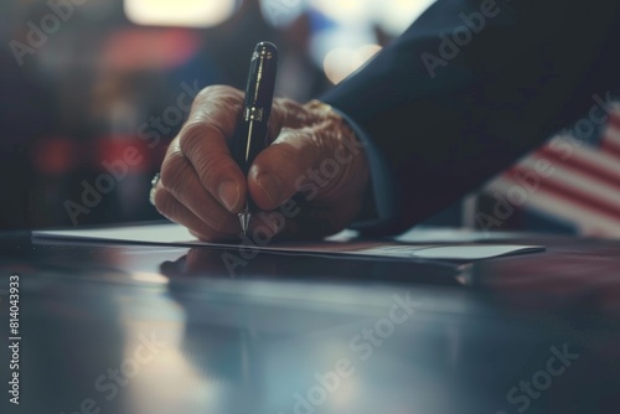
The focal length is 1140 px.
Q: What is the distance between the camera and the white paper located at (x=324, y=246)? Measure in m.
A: Approx. 0.649 metres
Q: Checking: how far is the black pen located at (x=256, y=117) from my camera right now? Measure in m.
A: Approx. 0.664 metres
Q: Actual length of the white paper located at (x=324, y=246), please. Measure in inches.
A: Approx. 11.4 inches
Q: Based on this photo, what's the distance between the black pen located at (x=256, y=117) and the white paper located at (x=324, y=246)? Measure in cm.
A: Approx. 8.6 centimetres
